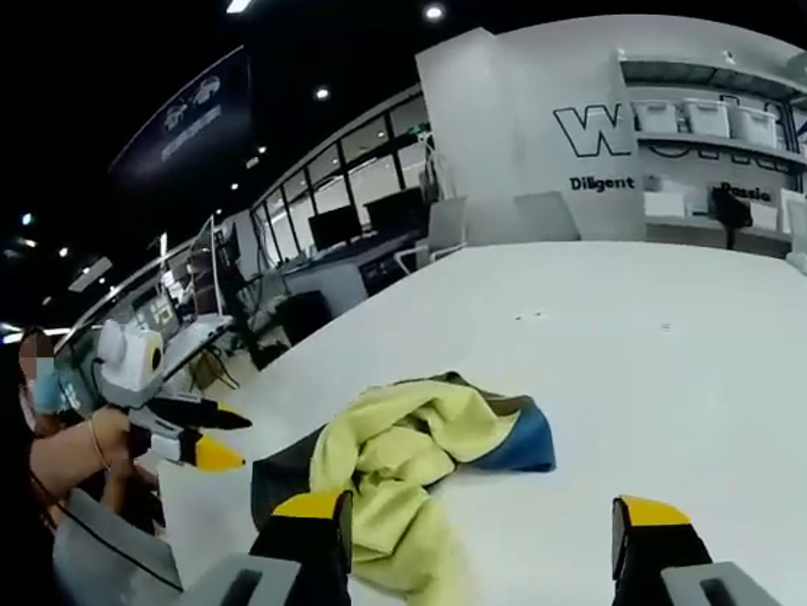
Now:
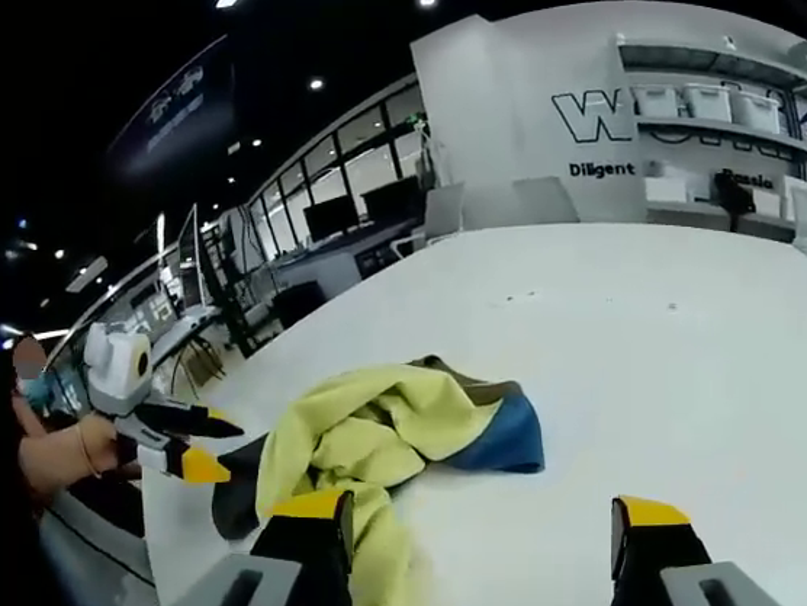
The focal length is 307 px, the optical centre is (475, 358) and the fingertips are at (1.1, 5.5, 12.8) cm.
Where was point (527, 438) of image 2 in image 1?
[540, 443]
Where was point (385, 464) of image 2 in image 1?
[422, 466]
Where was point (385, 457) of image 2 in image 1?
[422, 459]
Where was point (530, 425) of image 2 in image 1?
[543, 432]
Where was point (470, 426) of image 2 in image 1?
[494, 433]
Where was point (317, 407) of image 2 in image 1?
[365, 418]
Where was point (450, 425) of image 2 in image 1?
[477, 432]
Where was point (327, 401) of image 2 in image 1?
[374, 413]
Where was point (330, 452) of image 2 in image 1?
[375, 457]
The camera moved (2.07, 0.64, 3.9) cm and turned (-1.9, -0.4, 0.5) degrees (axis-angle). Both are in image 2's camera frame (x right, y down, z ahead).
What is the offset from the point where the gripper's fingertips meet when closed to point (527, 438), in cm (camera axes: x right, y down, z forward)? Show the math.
Same point in image 1: (540, 443)
Lens distortion: too large to triangulate
Depth by eye ≈ 19.9 cm
Right of the camera ≈ 3.4 cm
Down from the camera ≈ 5.4 cm
Offset = (right, down, depth) - fingertips = (3.4, 5.4, 19.9) - (1.1, 5.5, 12.8) = (2.3, -0.1, 7.1) cm
Between the fingers? no
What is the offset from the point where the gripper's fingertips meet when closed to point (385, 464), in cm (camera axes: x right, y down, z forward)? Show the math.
Same point in image 1: (422, 466)
Lens distortion: too large to triangulate
Depth by eye ≈ 18.5 cm
Right of the camera ≈ -5.9 cm
Down from the camera ≈ 6.9 cm
Offset = (right, down, depth) - fingertips = (-5.9, 6.9, 18.5) - (1.1, 5.5, 12.8) = (-7.0, 1.4, 5.7) cm
Between the fingers? no
